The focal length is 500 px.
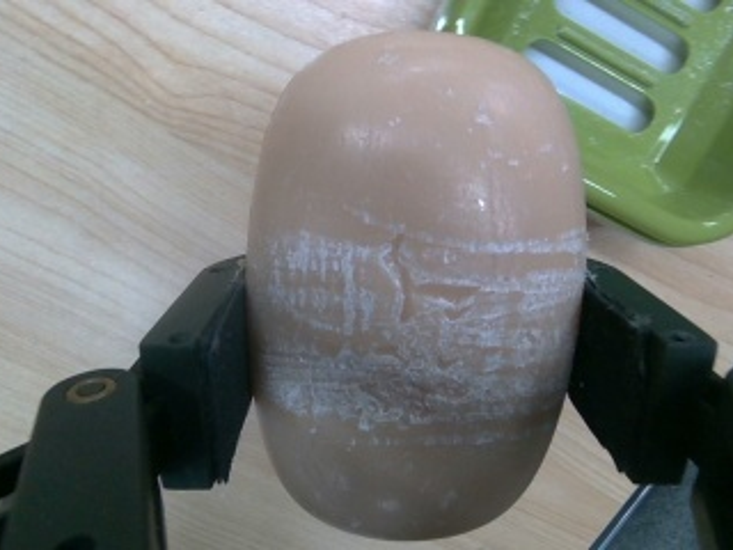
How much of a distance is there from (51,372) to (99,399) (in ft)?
0.405

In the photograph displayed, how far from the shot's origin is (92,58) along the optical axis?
0.459 feet

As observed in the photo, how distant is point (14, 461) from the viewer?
65mm

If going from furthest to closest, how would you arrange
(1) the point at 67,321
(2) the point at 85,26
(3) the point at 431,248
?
(1) the point at 67,321 > (2) the point at 85,26 > (3) the point at 431,248

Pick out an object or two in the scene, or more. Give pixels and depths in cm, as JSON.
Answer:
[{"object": "peach oval soap bar", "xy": [418, 285], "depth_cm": 6.9}, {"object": "dish", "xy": [695, 127], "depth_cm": 14.0}]

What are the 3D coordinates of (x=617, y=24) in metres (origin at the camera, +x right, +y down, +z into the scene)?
(0.070, -0.070, 0.135)

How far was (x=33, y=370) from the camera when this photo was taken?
0.542ft

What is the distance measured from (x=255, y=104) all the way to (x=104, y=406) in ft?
0.344

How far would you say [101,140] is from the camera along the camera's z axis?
0.146 metres

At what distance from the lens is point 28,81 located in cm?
14.1

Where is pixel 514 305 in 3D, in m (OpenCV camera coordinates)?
(0.021, 0.004, 0.072)

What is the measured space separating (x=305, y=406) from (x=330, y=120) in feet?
0.142

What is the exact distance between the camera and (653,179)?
14.2 centimetres

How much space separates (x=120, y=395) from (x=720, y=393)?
0.081 metres

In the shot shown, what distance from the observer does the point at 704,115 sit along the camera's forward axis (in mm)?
139

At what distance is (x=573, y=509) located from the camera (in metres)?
0.186

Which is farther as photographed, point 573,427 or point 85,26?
point 573,427

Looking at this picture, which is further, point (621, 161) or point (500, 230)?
point (621, 161)
